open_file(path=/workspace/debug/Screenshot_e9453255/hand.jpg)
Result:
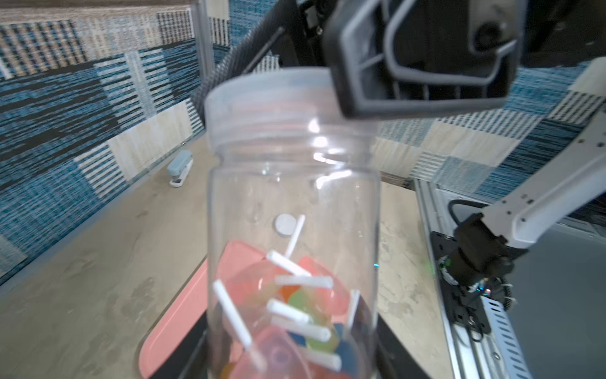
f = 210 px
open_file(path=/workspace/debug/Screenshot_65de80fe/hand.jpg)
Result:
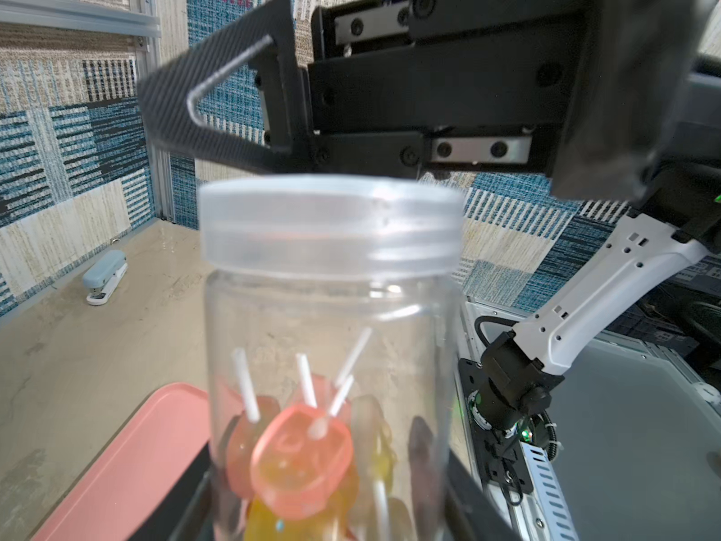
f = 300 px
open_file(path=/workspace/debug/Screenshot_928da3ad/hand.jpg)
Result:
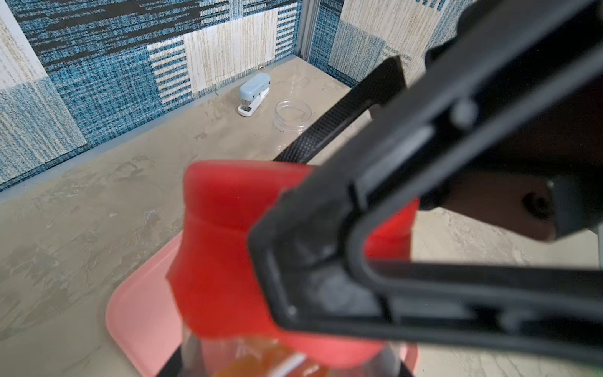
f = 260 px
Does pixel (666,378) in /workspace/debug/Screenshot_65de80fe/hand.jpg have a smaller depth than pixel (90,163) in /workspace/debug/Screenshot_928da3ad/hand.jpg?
no
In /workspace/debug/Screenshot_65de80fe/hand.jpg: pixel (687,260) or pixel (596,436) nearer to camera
pixel (687,260)
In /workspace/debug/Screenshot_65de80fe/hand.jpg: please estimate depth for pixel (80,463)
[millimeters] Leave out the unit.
310
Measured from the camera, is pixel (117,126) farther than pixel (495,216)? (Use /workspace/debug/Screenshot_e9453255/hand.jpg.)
yes
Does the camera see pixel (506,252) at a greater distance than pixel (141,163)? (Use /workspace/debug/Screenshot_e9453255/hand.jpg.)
no
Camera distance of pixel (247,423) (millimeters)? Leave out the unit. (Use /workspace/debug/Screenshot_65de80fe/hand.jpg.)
60
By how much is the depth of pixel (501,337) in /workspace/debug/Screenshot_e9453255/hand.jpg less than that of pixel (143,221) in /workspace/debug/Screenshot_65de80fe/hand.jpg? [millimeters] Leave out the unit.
304
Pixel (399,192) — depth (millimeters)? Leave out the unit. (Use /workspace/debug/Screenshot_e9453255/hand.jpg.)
621
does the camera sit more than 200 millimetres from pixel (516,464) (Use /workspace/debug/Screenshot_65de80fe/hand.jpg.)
yes
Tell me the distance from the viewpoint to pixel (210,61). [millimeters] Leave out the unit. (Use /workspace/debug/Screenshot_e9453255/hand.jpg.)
659
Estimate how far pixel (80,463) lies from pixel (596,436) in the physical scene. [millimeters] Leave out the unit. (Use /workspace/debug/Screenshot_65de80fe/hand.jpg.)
727
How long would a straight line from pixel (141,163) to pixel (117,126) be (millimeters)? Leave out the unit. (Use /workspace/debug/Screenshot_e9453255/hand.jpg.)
109
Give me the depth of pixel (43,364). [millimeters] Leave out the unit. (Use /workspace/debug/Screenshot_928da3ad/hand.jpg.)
238
